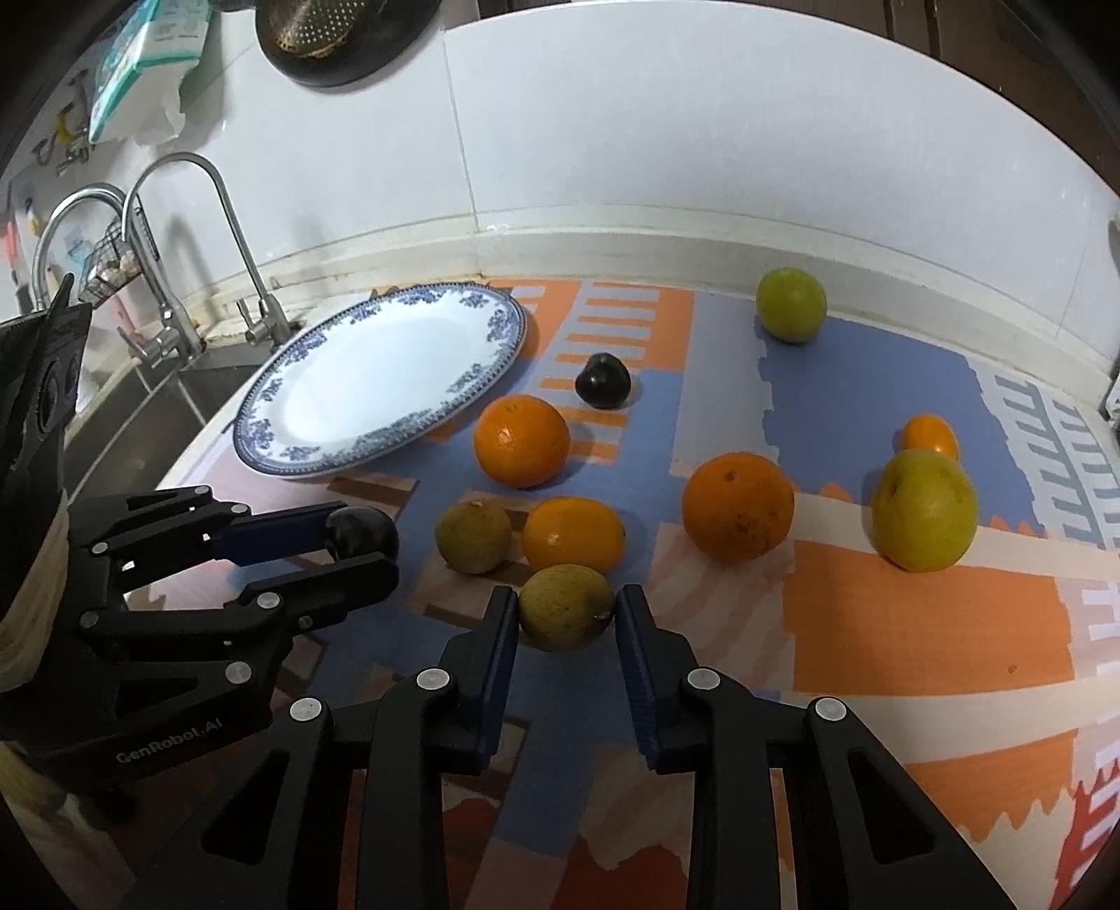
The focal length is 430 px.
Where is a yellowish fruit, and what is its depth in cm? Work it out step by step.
Location: (565, 606)
Edges: (567, 563), (567, 649)
Span in the image = 649 - 563 = 86 px
Actual span ≈ 2.4 cm
Depth = focal length · actual span / span in the image = 430 · 2.4 / 86 = 12.0 cm
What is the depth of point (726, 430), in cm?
20.0
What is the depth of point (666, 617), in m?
0.142
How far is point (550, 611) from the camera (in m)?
0.110
